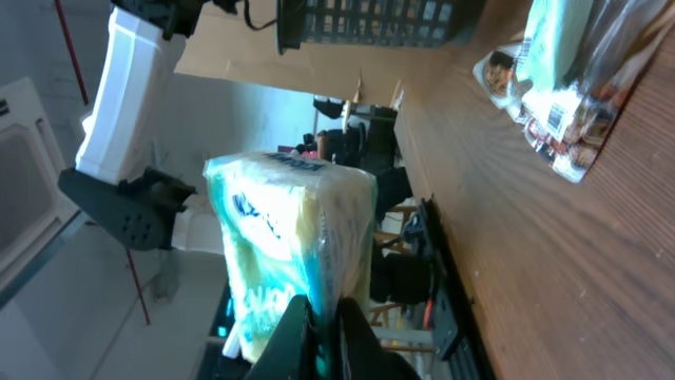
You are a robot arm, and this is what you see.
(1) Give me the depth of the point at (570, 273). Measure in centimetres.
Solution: 25.7
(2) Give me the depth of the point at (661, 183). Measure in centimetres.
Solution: 19.8
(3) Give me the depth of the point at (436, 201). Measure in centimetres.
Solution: 56.6
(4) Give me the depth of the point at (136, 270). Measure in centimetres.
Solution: 413.4
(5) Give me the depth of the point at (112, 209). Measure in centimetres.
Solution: 38.7
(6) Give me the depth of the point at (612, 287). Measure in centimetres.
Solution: 22.0
